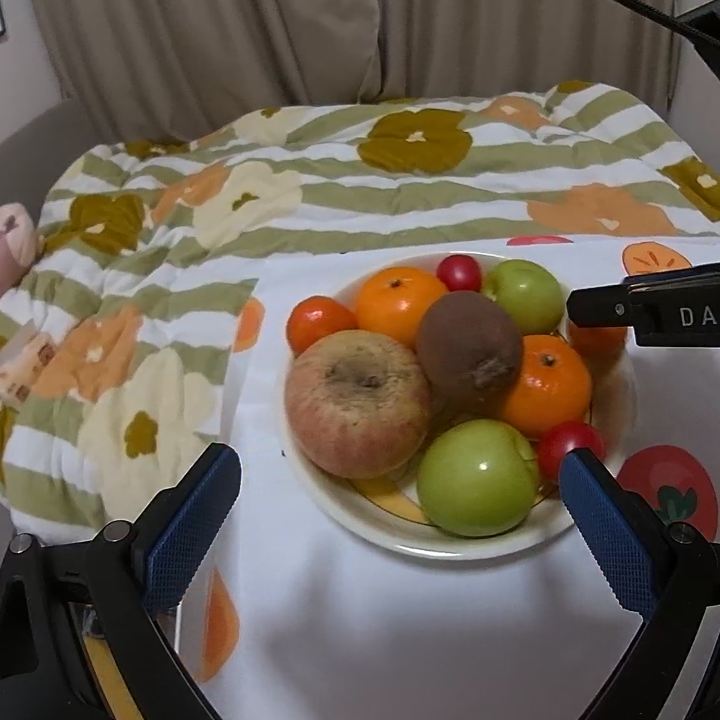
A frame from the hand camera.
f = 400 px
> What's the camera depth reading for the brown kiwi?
about 16.5 cm
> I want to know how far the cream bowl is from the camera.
about 15.1 cm
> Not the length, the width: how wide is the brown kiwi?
about 5.2 cm
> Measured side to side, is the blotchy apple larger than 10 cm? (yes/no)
no
